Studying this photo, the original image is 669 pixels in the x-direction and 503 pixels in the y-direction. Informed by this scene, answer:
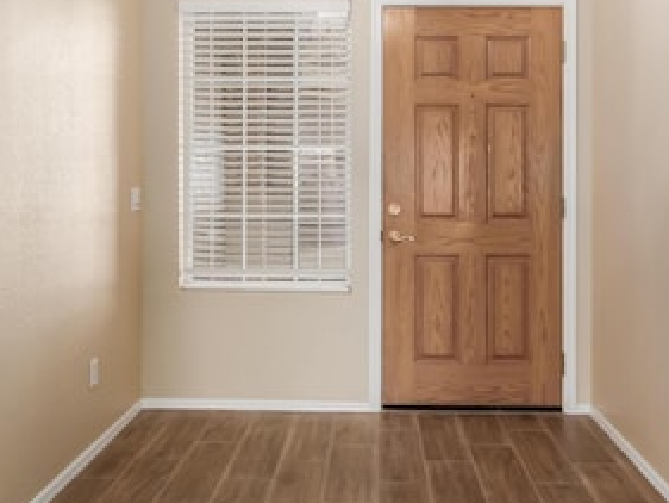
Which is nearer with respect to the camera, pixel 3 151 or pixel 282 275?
pixel 3 151

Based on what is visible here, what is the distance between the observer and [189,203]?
4.25 meters

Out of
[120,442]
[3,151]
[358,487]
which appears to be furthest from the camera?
[120,442]

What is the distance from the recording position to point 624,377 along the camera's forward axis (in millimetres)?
3618

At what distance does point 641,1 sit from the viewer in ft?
10.7

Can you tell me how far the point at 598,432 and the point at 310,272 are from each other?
1.66m

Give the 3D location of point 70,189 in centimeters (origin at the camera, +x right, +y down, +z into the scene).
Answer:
(-109, -26, 324)

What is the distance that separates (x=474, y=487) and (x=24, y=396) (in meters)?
1.75

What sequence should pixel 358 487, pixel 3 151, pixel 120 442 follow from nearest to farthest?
1. pixel 3 151
2. pixel 358 487
3. pixel 120 442

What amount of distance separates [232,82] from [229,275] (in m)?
1.04

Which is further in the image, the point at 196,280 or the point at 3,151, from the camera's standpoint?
the point at 196,280

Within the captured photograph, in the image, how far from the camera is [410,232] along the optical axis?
4.18 m

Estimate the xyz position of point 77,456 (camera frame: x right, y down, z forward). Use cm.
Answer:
(-107, 84, 341)

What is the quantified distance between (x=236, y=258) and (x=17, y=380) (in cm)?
159

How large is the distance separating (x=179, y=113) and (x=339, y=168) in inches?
36.1

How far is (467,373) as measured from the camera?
4.22m

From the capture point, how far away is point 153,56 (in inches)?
164

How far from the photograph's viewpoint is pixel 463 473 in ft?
11.0

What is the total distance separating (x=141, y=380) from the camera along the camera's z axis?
4307 mm

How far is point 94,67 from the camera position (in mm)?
3485

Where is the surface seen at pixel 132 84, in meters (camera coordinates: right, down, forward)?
(-1.06, -0.88, 4.03)

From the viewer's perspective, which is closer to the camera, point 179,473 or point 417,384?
point 179,473

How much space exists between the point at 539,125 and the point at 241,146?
1.60m
